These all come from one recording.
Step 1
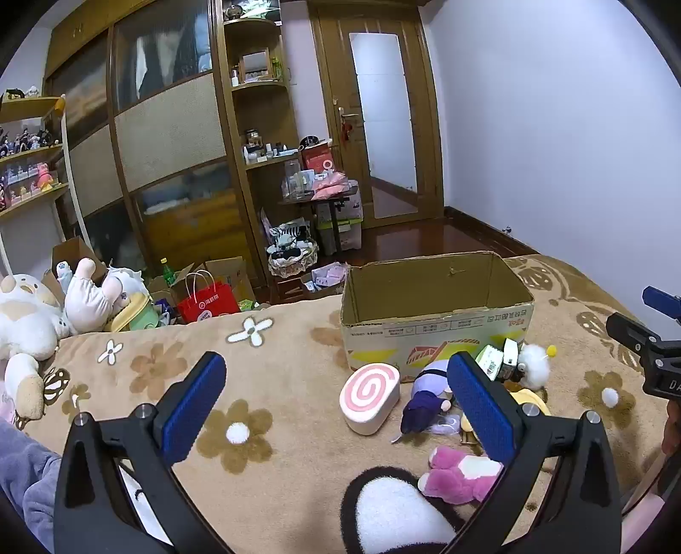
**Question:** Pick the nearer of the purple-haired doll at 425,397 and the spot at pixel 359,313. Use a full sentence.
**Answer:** Between the purple-haired doll at 425,397 and the spot at pixel 359,313, the one closer to the camera is the purple-haired doll at 425,397.

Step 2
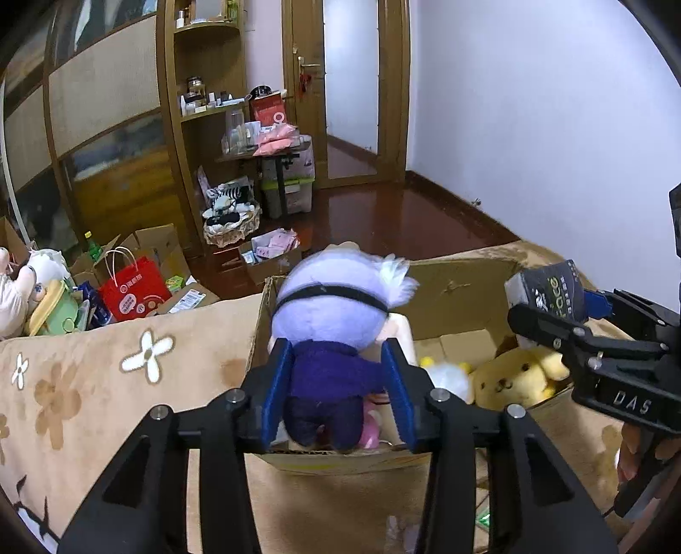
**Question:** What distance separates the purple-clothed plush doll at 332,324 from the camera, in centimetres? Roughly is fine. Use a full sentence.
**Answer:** The distance between the lens and the purple-clothed plush doll at 332,324 is 10 cm.

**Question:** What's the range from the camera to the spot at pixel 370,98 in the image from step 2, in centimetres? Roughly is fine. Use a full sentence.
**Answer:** The spot at pixel 370,98 in the image from step 2 is at a depth of 157 cm.

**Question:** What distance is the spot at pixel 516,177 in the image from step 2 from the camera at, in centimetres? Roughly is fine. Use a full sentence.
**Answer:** In camera coordinates, the spot at pixel 516,177 in the image from step 2 has a depth of 106 cm.

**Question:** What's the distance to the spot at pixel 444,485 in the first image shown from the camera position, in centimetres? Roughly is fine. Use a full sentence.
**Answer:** The camera is separated from the spot at pixel 444,485 in the first image shown by 16 cm.

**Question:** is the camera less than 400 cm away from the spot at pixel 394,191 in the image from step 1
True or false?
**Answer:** True

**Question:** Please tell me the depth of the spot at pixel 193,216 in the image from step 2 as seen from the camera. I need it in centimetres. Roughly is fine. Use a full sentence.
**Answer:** Measured from the camera, the spot at pixel 193,216 in the image from step 2 is 106 cm away.

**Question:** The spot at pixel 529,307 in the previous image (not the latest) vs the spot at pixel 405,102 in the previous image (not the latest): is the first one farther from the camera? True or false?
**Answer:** False

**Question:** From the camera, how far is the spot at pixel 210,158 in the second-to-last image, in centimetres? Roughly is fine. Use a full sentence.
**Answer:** The scene depth at the spot at pixel 210,158 in the second-to-last image is 112 cm.

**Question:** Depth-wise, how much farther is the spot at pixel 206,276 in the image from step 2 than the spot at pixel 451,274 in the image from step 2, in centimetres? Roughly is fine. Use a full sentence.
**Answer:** Relative to the camera, the spot at pixel 206,276 in the image from step 2 is deeper than the spot at pixel 451,274 in the image from step 2 by 86 cm.

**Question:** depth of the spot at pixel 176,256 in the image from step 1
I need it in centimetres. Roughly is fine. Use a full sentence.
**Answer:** The z-distance from the camera to the spot at pixel 176,256 in the image from step 1 is 137 cm.

